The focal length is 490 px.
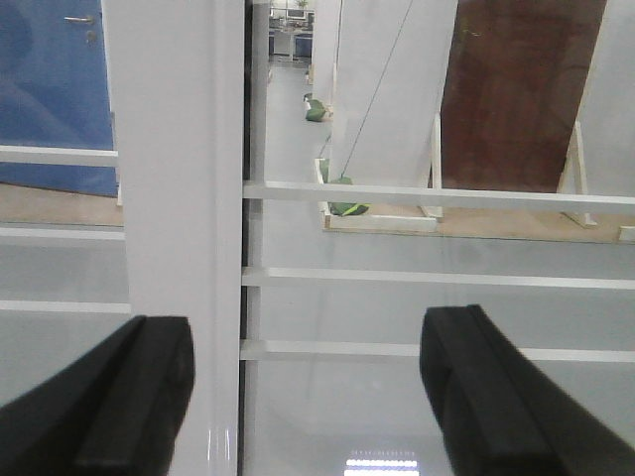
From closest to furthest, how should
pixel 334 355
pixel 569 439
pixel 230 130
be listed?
pixel 569 439, pixel 230 130, pixel 334 355

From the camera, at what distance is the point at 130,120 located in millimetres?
307

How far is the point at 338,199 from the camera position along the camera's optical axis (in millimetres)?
380

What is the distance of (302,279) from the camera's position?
37.9 centimetres

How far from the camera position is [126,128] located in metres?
0.309

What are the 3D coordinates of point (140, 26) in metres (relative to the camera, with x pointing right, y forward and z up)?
(-0.096, 0.286, 0.112)

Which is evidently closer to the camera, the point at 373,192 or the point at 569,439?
the point at 569,439

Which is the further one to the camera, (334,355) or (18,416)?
(334,355)

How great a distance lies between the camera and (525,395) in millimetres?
83

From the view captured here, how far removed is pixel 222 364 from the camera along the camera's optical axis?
1.171 feet

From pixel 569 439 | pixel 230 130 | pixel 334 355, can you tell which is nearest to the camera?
pixel 569 439

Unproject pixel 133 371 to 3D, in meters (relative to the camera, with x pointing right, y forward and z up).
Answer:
(-0.032, 0.092, -0.029)

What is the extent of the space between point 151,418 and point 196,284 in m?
0.250

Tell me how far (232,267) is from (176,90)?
117 mm

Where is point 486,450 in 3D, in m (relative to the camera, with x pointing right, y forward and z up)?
(0.027, 0.073, -0.034)

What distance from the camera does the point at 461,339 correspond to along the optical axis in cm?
9.9

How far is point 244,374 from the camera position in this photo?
386 millimetres

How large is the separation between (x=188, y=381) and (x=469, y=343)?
0.061 meters

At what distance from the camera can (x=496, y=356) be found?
9.3 cm

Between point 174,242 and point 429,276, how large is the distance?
0.620ft

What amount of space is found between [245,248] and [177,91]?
0.130m

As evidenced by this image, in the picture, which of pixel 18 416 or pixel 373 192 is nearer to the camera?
pixel 18 416

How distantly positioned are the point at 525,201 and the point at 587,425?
32.0cm
